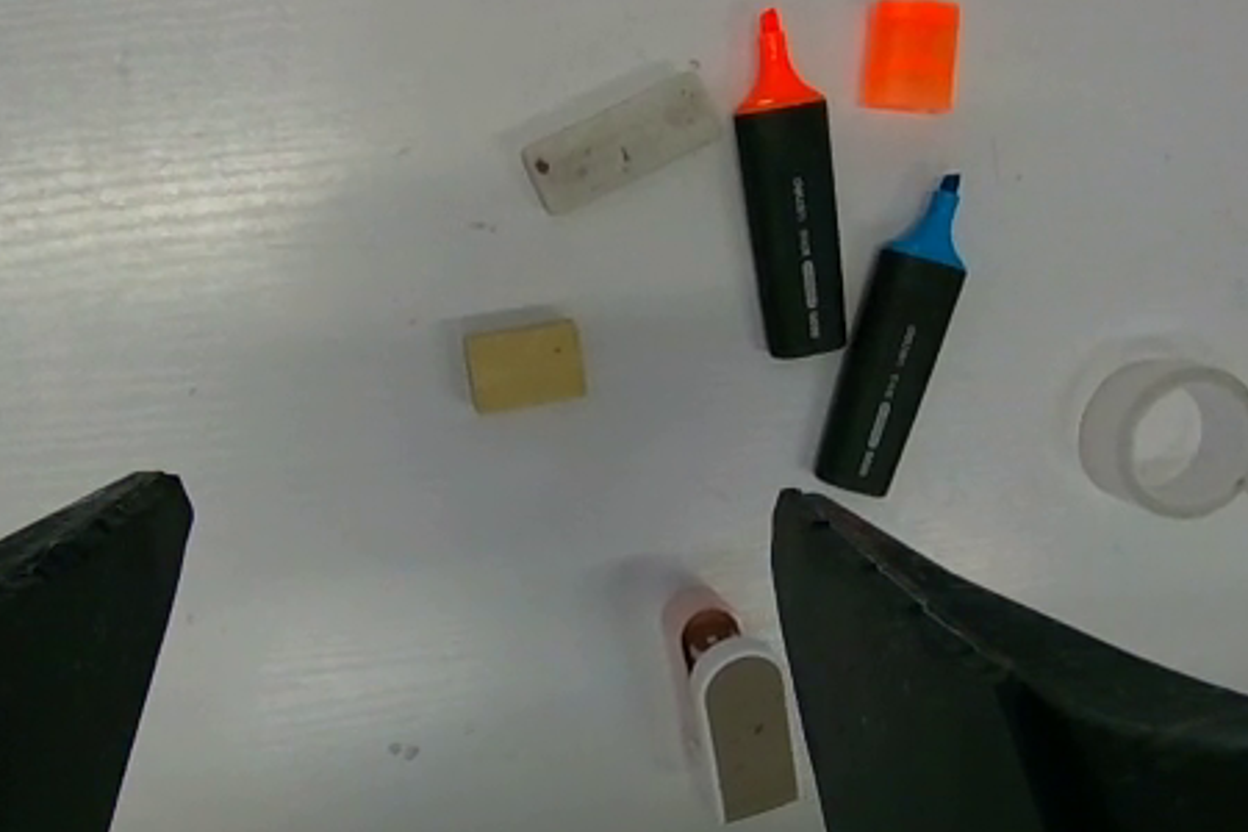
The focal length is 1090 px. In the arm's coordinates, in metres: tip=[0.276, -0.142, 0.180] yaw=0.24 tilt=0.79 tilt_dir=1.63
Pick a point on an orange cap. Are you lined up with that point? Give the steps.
Orange cap: pixel (913, 34)
Where the gripper would land if lowered straight down: (395, 381)
Offset right in the image ≈ 0.149 m
Offset up in the image ≈ 0.100 m
Image right, in the arm's axes = (cos(yaw), sin(yaw)) = (cos(0.24), sin(0.24)) = (0.971, 0.238)
Image up, in the arm's axes = (-sin(yaw), cos(yaw)) = (-0.238, 0.971)
Move = offset right × image right + offset up × image up = 0.149 × (0.971, 0.238) + 0.100 × (-0.238, 0.971) = (0.121, 0.133) m
Goal = tip + move = (0.276, -0.142) + (0.121, 0.133) = (0.397, -0.009) m
Distance to move = √(0.121² + 0.133²) = 0.180 m
Lined up (within 0.02 m)? 0.180 ≥ 0.02, so no
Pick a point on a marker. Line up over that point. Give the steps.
Marker: pixel (783, 117)
Where the gripper would land if lowered straight down: (395, 381)
Offset right in the image ≈ 0.108 m
Offset up in the image ≈ 0.075 m
Image right, in the arm's axes = (cos(yaw), sin(yaw)) = (cos(0.24), sin(0.24)) = (0.971, 0.238)
Image up, in the arm's axes = (-sin(yaw), cos(yaw)) = (-0.238, 0.971)
Move = offset right × image right + offset up × image up = 0.108 × (0.971, 0.238) + 0.075 × (-0.238, 0.971) = (0.087, 0.099) m
Goal = tip + move = (0.276, -0.142) + (0.087, 0.099) = (0.363, -0.043) m
Distance to move = √(0.087² + 0.099²) = 0.132 m
Already lined up (within 0.02 m)? 0.132 ≥ 0.02, so no
